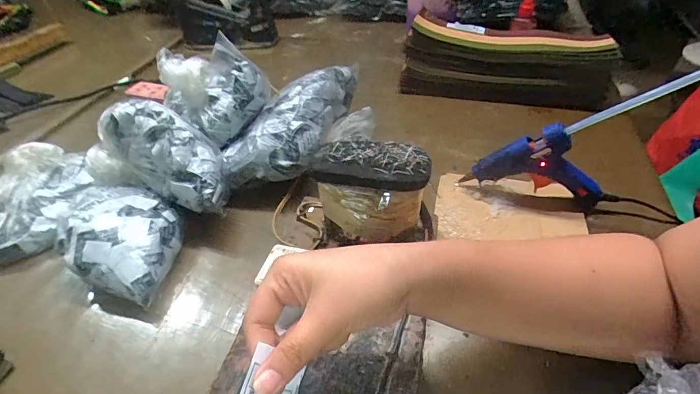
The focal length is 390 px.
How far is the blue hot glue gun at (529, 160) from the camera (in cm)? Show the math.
Endpoints: (470, 169), (603, 194)
Real size ≈ 14.6 cm
Size in pixels = √((603 − 470)² + (194 − 169)²) = 135 px
Distance from the camera = focal length × real size / size in pixels = 390 × 14.6 / 135 = 42.2 cm
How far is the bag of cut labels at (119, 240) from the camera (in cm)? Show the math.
Endpoints: (63, 213), (170, 269)
Real size ≈ 12.6 cm
Size in pixels = √((170 − 63)² + (269 − 213)²) = 121 px
Distance from the camera = focal length × real size / size in pixels = 390 × 12.6 / 121 = 40.6 cm
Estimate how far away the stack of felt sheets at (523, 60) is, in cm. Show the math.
Endpoints: (404, 49), (611, 77)
Real size ≈ 32.1 cm
Size in pixels = √((611 − 404)² + (77 − 49)²) = 209 px
Distance from the camera = focal length × real size / size in pixels = 390 × 32.1 / 209 = 59.9 cm
